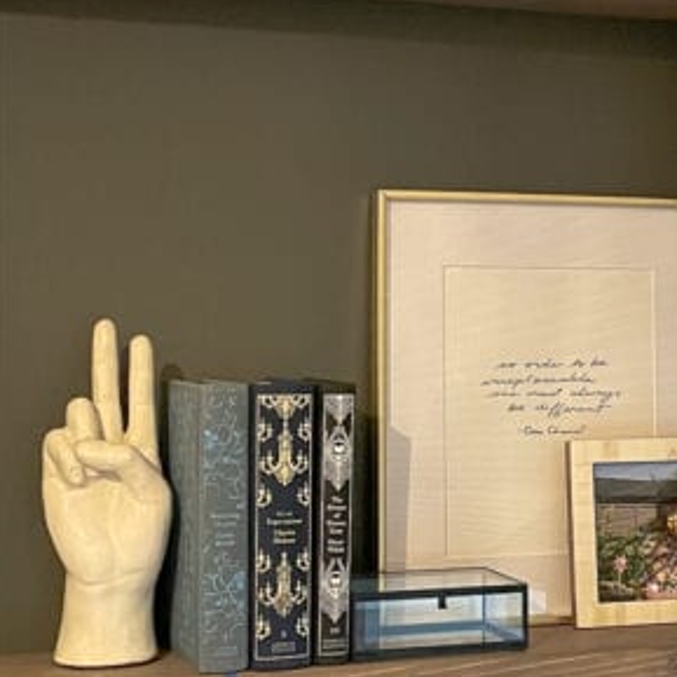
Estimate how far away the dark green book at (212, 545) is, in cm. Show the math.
Opposite edges: (207, 379), (207, 673)
True span: about 24.4 cm
Span in pixels = 673 - 379 = 294 px
Focal length: about 1780 px
Depth = focal length * true span / span in pixels = 1780 * 24.4 / 294 = 147.7 cm
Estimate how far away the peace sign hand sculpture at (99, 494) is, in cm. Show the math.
Opposite edges: (94, 324), (127, 669)
True span: about 28.8 cm
Span in pixels = sqrt((127 - 94)^2 + (669 - 324)^2) = 347 px
Depth = focal length * true span / span in pixels = 1780 * 28.8 / 347 = 147.7 cm
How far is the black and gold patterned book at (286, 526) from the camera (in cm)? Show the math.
Opposite edges: (282, 381), (281, 669)
True span: about 24.0 cm
Span in pixels = sqrt((282 - 281)^2 + (669 - 381)^2) = 288 px
Depth = focal length * true span / span in pixels = 1780 * 24.0 / 288 = 148.3 cm
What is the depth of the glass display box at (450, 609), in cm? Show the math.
Opposite edges: (351, 618), (529, 608)
True span: about 15.5 cm
Span in pixels = sqrt((529 - 351)^2 + (618 - 608)^2) = 178 px
Depth = focal length * true span / span in pixels = 1780 * 15.5 / 178 = 155.0 cm
